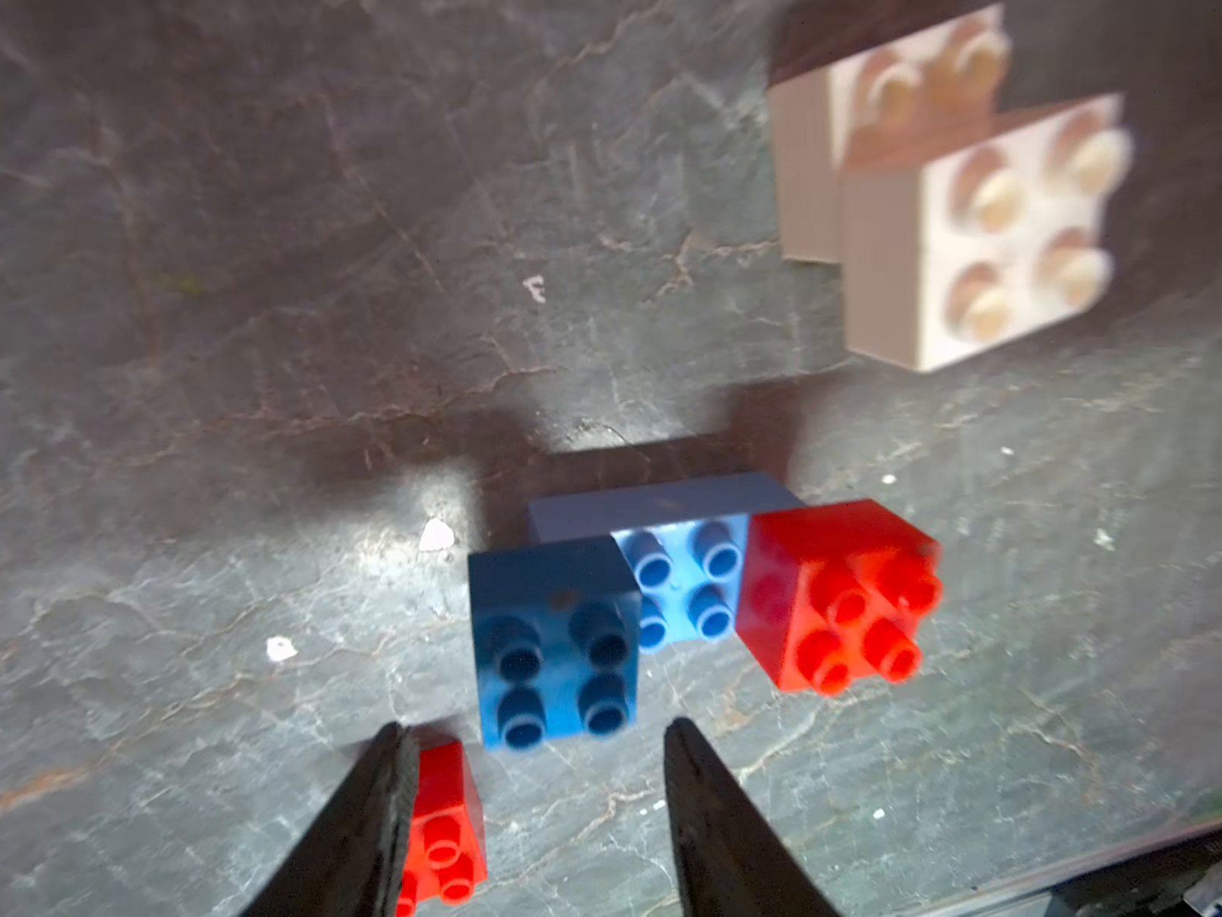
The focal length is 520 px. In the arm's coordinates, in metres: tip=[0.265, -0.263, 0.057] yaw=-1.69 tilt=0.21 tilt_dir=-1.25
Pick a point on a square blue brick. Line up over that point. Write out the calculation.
Square blue brick: pixel (555, 643)
Going straight down, the gripper lands at: (535, 735)
Gap right in the picture ≈ 0.004 m
Gap up in the picture ≈ 0.018 m
Picture right, in the arm's axes = (cos(yaw), sin(yaw)) = (cos(-1.69), sin(-1.69)) = (-0.119, -0.993)
Picture up, in the arm's axes = (-sin(yaw), cos(yaw)) = (0.993, -0.119)
Move = gap right × picture right + gap up × picture up = 0.004 × (-0.119, -0.993) + 0.018 × (0.993, -0.119) = (0.017, -0.006) m
Goal = tip + move = (0.265, -0.263) + (0.017, -0.006) = (0.282, -0.269) m
Distance to move = √(0.017² + (-0.006)²) = 0.018 m
Lined up before the move (within 0.02 m)? 0.018 < 0.02, so yes
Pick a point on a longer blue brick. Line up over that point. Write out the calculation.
Longer blue brick: pixel (681, 587)
Going straight down, the gripper lands at: (535, 735)
Gap right in the picture ≈ 0.039 m
Gap up in the picture ≈ 0.012 m
Picture right, in the arm's axes = (cos(yaw), sin(yaw)) = (cos(-1.69), sin(-1.69)) = (-0.119, -0.993)
Picture up, in the arm's axes = (-sin(yaw), cos(yaw)) = (0.993, -0.119)
Move = gap right × picture right + gap up × picture up = 0.039 × (-0.119, -0.993) + 0.012 × (0.993, -0.119) = (0.007, -0.040) m
Goal = tip + move = (0.265, -0.263) + (0.007, -0.040) = (0.272, -0.303) m
Distance to move = √(0.007² + (-0.040)²) = 0.041 m
Lined up before the move (within 0.02 m)? 0.041 ≥ 0.02, so no
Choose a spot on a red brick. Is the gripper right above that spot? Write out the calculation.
Red brick: pixel (833, 594)
Going straight down, the gripper lands at: (535, 735)
Gap right in the picture ≈ 0.059 m
Gap up in the picture ≈ 0.022 m
Picture right, in the arm's axes = (cos(yaw), sin(yaw)) = (cos(-1.69), sin(-1.69)) = (-0.119, -0.993)
Picture up, in the arm's axes = (-sin(yaw), cos(yaw)) = (0.993, -0.119)
Move = gap right × picture right + gap up × picture up = 0.059 × (-0.119, -0.993) + 0.022 × (0.993, -0.119) = (0.015, -0.061) m
Goal = tip + move = (0.265, -0.263) + (0.015, -0.061) = (0.280, -0.324) m
Distance to move = √(0.015² + (-0.061)²) = 0.063 m
Lined up (within 0.02 m)? 0.063 ≥ 0.02, so no
